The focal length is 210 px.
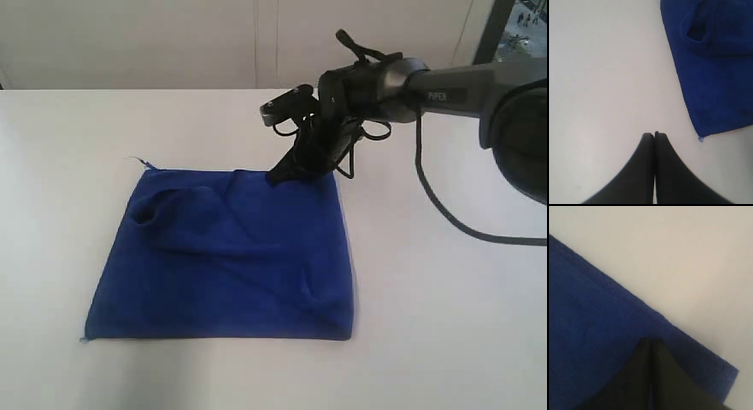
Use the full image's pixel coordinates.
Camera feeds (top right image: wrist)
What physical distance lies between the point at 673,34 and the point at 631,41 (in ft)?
0.25

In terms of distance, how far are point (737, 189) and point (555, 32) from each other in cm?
39.7

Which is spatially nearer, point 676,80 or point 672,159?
point 672,159

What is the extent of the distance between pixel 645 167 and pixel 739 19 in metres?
0.36

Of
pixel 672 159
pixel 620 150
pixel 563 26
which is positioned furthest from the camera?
pixel 563 26

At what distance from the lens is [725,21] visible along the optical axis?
359 millimetres

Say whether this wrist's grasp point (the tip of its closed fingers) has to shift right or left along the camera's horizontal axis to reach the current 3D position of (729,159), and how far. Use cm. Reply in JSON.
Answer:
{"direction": "right", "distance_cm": 11.3}

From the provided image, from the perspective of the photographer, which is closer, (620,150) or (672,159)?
(672,159)

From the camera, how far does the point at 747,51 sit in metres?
0.35

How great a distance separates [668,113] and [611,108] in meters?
0.09

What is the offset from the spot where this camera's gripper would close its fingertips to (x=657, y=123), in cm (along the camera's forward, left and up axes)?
(21.1, -0.9, -0.7)

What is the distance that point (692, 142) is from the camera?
32.2 centimetres

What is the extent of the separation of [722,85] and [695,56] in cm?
6.7

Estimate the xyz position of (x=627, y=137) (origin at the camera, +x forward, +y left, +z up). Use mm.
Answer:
(328, 37, -55)

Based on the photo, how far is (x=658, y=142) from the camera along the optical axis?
10.3 cm

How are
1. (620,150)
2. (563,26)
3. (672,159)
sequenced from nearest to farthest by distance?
(672,159) → (620,150) → (563,26)

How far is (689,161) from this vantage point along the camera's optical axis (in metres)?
0.32

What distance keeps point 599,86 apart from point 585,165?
125mm

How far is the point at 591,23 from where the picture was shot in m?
0.39

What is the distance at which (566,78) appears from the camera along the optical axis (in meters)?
0.36

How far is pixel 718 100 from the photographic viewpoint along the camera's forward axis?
0.33m

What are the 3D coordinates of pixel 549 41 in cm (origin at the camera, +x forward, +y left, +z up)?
(38.0, 18.5, 11.1)

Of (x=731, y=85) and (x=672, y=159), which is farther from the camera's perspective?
(x=731, y=85)

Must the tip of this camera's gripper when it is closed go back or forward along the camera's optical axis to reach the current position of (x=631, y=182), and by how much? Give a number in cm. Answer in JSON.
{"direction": "back", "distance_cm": 4.9}

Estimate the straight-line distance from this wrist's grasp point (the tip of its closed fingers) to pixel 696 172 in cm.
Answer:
21.4

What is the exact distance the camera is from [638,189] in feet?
0.22

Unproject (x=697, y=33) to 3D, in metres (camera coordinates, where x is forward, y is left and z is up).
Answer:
(0.362, -0.082, 0.120)
